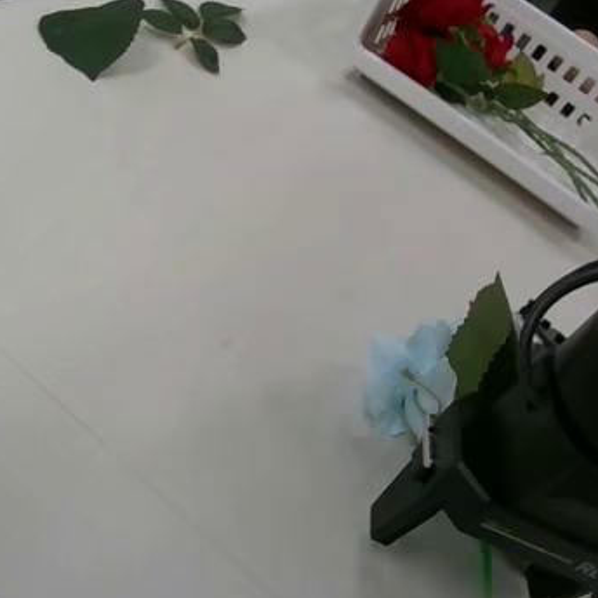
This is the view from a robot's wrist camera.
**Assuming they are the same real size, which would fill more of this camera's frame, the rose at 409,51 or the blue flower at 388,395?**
The blue flower

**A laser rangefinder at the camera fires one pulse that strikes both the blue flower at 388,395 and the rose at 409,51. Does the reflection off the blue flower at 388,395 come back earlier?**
Yes

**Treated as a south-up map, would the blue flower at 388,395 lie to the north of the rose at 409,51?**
Yes

